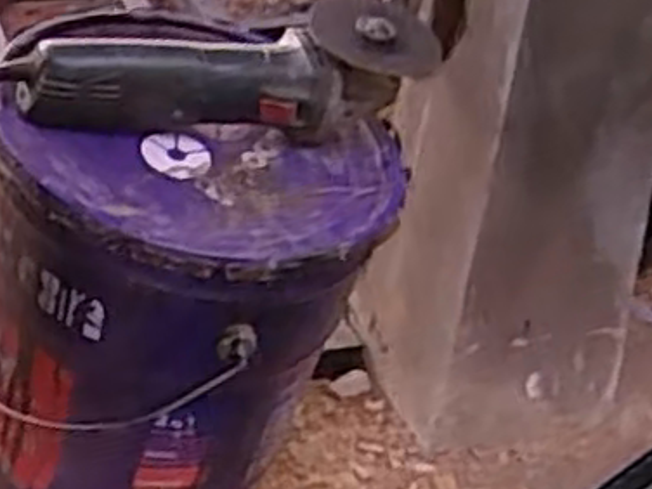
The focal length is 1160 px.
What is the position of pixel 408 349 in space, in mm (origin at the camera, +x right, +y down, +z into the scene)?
(79, 102, 1134)

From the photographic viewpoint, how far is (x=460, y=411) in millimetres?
1123

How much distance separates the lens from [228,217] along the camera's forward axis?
0.758 m

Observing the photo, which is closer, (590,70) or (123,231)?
(123,231)

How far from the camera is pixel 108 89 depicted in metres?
0.771

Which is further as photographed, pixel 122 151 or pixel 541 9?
pixel 541 9

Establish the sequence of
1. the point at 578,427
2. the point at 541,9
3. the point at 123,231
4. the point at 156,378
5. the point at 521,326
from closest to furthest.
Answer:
the point at 123,231
the point at 156,378
the point at 541,9
the point at 521,326
the point at 578,427

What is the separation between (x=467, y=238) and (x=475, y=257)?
20 mm

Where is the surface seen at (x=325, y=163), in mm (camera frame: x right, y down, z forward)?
(-1, -58, 844)

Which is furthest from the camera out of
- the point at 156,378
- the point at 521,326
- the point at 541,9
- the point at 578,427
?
the point at 578,427

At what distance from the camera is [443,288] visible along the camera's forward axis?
106.9 cm

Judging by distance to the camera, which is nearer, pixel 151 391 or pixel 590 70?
pixel 151 391

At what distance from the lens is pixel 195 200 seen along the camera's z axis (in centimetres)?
76.3

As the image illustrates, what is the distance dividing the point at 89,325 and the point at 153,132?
5.67 inches

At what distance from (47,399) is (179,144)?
0.202m

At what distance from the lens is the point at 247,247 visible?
28.43 inches

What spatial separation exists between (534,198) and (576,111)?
84mm

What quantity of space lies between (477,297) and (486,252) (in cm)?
4.0

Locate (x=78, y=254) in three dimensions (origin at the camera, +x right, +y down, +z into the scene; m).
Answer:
(-0.157, 0.006, 0.727)

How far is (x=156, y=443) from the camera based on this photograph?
2.647 ft

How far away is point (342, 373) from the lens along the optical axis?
1.199m

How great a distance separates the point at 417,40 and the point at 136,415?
331 mm

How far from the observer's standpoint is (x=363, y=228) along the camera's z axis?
77.3 cm
